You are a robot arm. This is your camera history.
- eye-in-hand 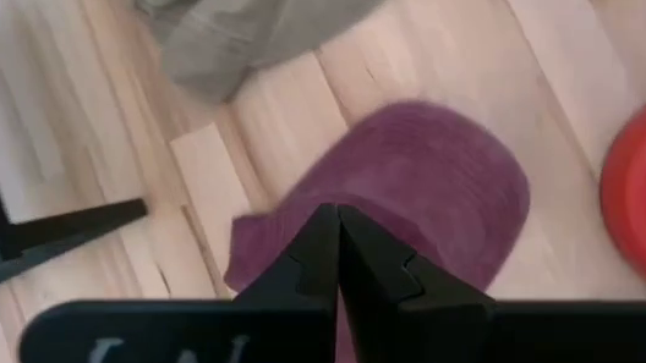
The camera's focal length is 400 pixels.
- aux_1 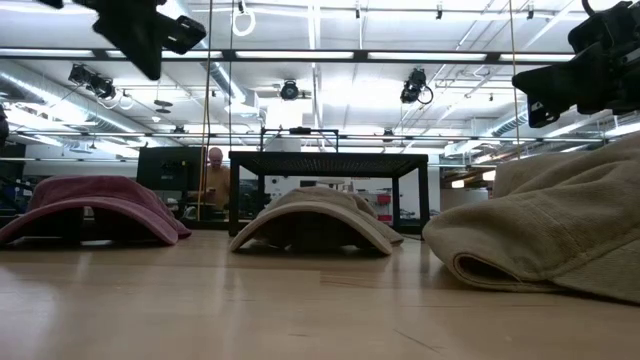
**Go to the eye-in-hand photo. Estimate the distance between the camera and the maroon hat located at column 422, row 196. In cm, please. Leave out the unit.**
24.3

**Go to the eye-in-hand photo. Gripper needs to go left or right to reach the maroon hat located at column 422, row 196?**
right

